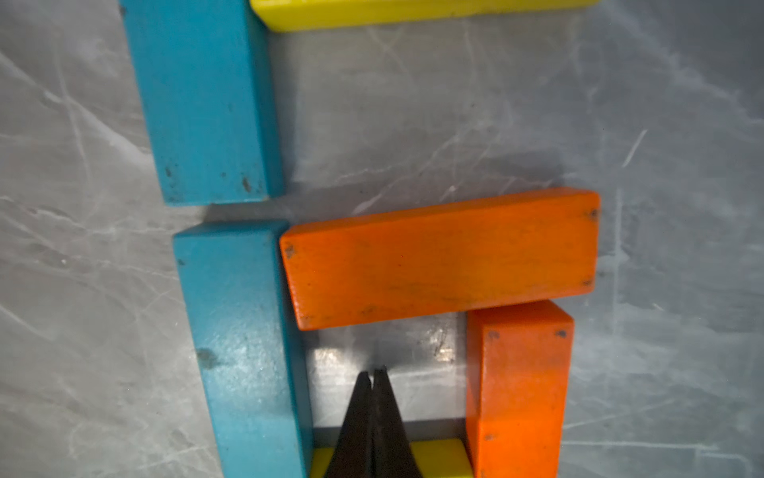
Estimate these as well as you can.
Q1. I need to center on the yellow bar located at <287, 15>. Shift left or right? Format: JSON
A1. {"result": "left"}

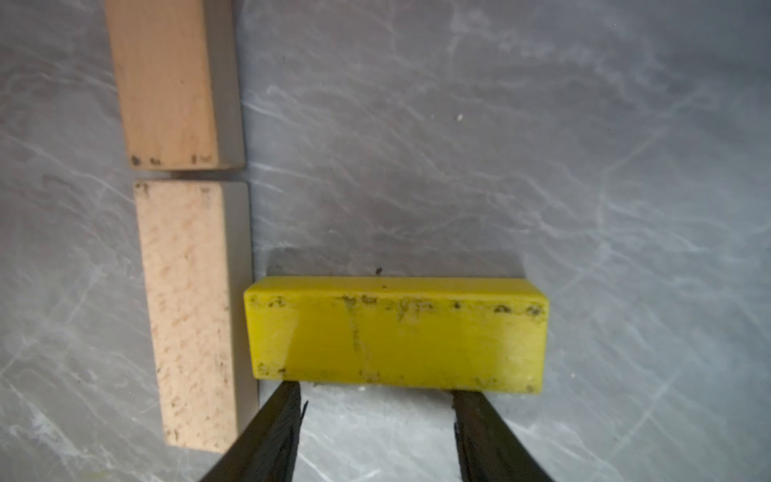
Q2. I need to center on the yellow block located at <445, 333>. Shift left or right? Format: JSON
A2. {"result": "right"}

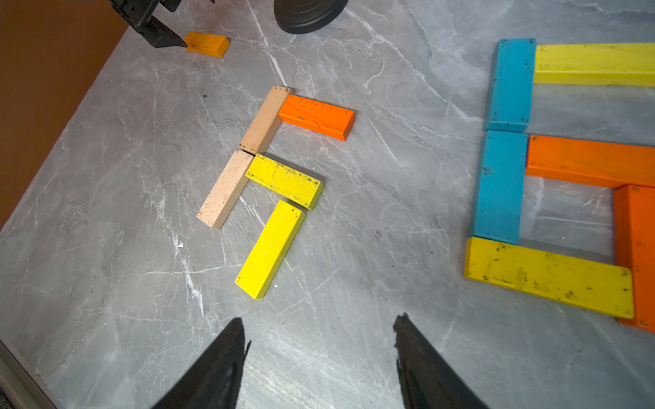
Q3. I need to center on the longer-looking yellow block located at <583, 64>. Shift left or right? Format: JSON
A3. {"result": "right"}

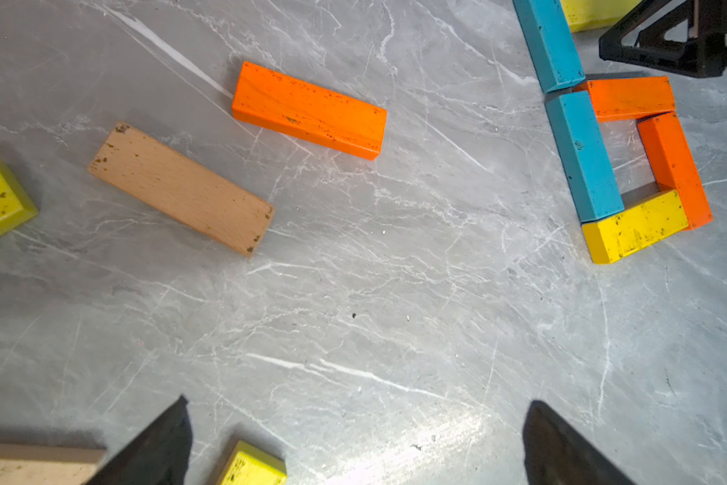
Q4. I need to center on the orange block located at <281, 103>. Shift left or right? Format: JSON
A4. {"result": "left"}

